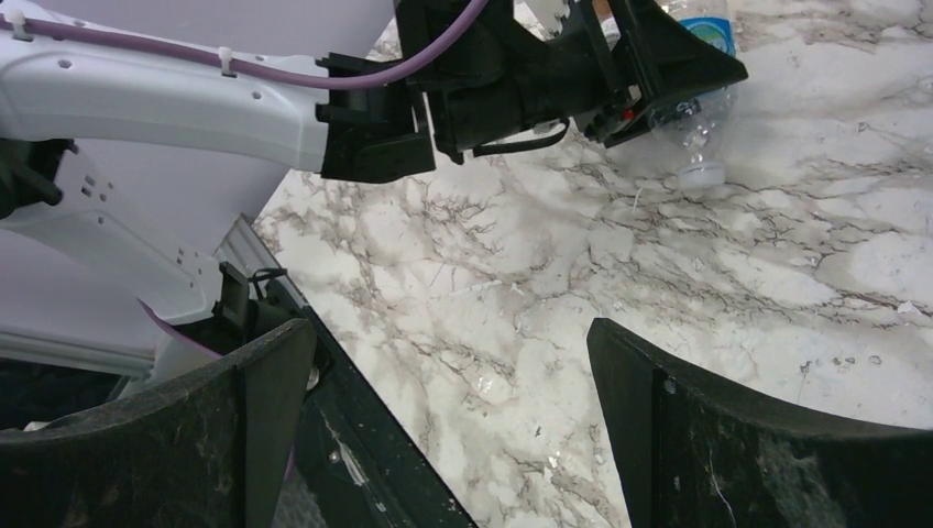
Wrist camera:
the bottle @ (688, 123) side relative to gripper (left/right): right
tool tip to the bottle @ (688, 123) along axis: 27.3 cm
the blue label @ (711, 28) approach depth from fingertips: 26.2 cm
lateral move to align with the blue label @ (711, 28): right: 18.2 cm
